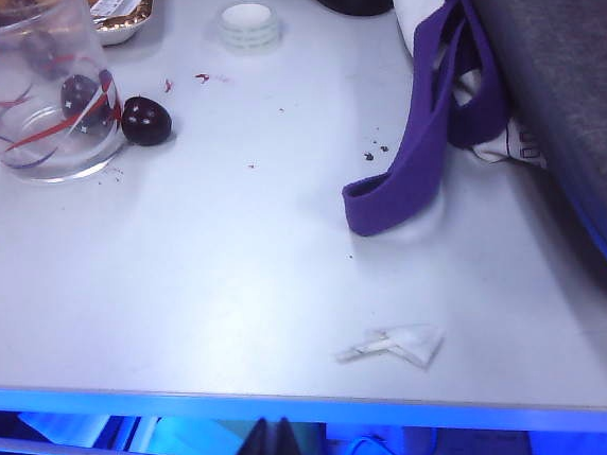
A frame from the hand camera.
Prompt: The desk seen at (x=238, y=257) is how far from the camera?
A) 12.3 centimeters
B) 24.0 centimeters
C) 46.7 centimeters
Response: B)

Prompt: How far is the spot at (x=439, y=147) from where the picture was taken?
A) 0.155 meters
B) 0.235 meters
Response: B)

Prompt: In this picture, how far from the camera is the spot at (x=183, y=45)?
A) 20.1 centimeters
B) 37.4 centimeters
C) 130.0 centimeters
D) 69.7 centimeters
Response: B)

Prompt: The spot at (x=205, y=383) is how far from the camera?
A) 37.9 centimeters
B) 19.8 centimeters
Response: B)

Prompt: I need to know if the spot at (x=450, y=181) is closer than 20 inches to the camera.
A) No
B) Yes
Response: B)

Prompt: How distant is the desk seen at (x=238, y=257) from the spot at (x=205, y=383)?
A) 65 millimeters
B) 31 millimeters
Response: A)

